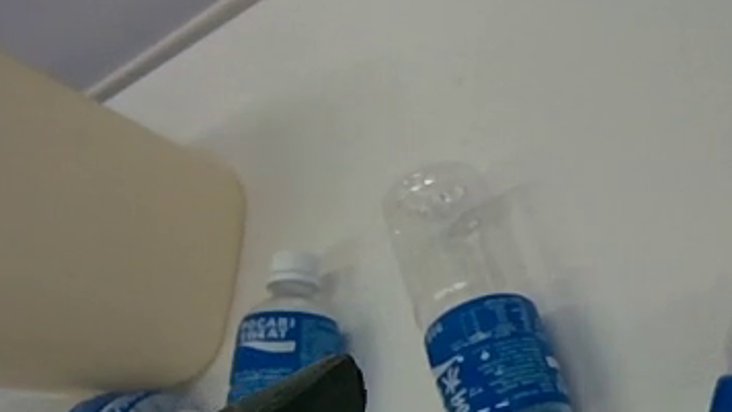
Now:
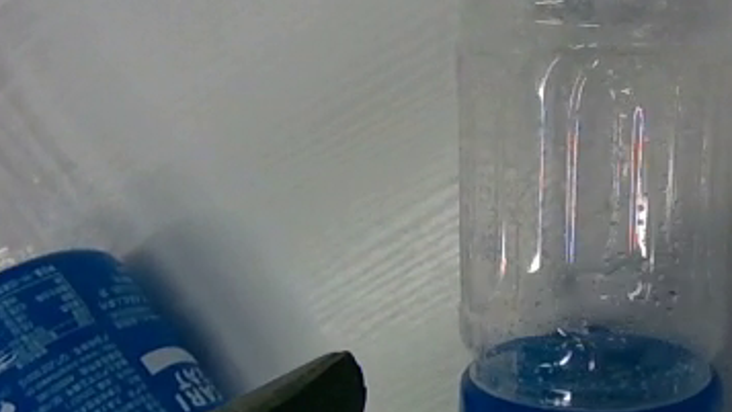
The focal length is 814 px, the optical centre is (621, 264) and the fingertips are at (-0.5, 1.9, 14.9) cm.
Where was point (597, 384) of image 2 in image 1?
out of view
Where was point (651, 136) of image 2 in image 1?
out of view
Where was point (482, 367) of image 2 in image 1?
[731, 366]
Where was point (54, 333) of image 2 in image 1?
[514, 327]
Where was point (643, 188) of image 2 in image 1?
out of view
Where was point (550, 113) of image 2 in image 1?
out of view
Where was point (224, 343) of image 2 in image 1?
[576, 371]
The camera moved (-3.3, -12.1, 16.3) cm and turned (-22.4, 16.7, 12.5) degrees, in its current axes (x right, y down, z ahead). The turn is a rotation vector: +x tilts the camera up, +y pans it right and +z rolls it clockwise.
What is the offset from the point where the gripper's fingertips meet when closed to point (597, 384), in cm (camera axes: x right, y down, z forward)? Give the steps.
Match in image 1: out of view, so can't triangulate
Estimated depth ≈ 18.1 cm
Right of the camera = (x − centre x) × depth / focal length = (597 − 621) × 18.1 / 814 = -0.5 cm
Down from the camera = (y − centre y) × depth / focal length = (384 − 264) × 18.1 / 814 = 2.7 cm
Offset = (right, down, depth) − fingertips = (-0.5, 2.7, 18.1) − (-0.5, 1.9, 14.9) = (0.0, 0.8, 3.2) cm
Would closing now pinch that exact spot? no
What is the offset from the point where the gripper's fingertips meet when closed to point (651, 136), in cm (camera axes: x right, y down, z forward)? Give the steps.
Match in image 1: out of view, so can't triangulate
Estimated depth ≈ 22.1 cm
Right of the camera = (x − centre x) × depth / focal length = (651 − 621) × 22.1 / 814 = 0.8 cm
Down from the camera = (y − centre y) × depth / focal length = (136 − 264) × 22.1 / 814 = -3.5 cm
Offset = (right, down, depth) − fingertips = (0.8, -3.5, 22.1) − (-0.5, 1.9, 14.9) = (1.3, -5.4, 7.2) cm
Would closing now pinch that exact spot? no
